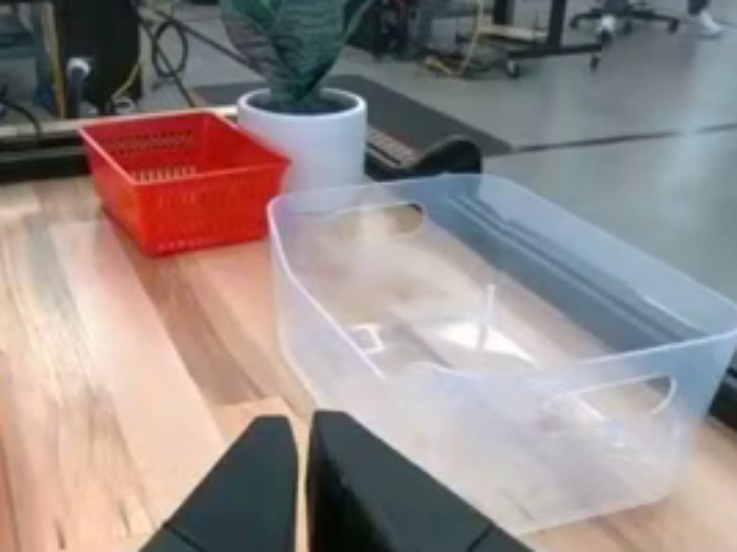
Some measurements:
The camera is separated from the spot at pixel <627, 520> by 0.405 m.
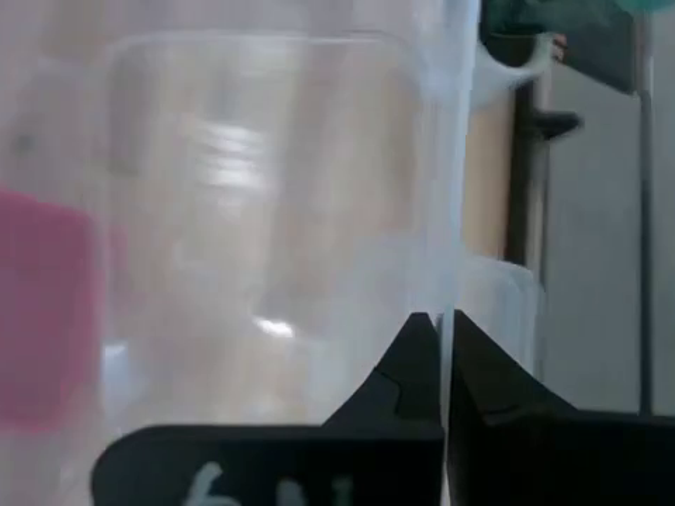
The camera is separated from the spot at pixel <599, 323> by 1.612 m.
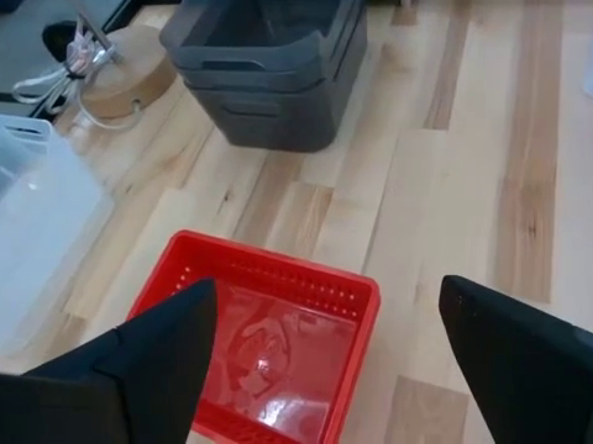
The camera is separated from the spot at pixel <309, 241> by 0.348 m.
